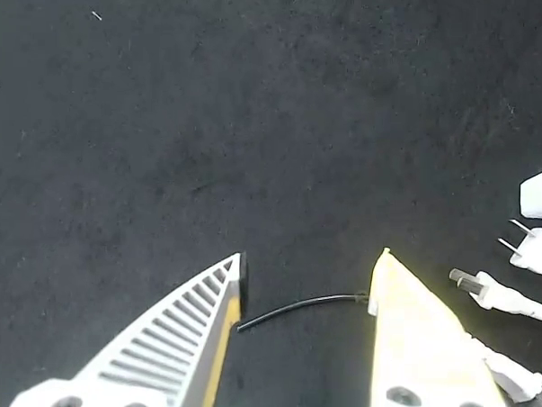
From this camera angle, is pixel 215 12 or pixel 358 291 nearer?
pixel 358 291

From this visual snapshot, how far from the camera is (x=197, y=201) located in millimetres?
251

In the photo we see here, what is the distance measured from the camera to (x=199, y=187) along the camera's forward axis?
0.252 metres

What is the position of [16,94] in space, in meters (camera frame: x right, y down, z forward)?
(-0.172, -0.073, 0.275)

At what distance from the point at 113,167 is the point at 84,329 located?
0.100m

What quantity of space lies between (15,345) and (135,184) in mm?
121

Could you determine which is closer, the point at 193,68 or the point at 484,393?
the point at 484,393

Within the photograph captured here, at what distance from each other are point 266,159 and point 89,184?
0.375 ft

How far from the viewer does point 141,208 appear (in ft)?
0.834

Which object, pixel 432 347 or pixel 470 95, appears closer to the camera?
pixel 432 347

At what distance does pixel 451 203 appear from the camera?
0.779ft

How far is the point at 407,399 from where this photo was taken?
76 millimetres

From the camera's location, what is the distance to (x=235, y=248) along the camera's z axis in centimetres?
24.4

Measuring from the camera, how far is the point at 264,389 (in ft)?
0.755

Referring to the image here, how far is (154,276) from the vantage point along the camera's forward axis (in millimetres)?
246

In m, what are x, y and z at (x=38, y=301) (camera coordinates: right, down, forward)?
(-0.143, 0.060, 0.251)

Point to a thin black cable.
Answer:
(303,303)

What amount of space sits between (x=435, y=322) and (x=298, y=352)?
0.487 feet
